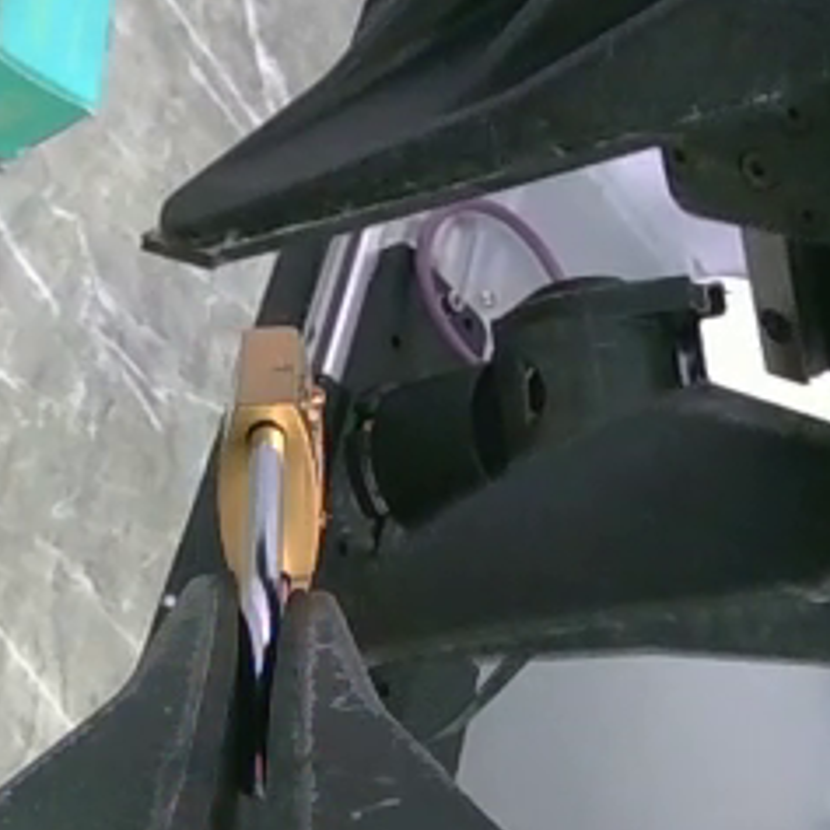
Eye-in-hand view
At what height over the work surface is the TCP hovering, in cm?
24.7
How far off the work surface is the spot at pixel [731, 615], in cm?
27.4
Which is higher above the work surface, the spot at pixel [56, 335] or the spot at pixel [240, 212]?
spot at pixel [240, 212]
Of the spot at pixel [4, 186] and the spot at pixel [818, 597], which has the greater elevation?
spot at pixel [818, 597]
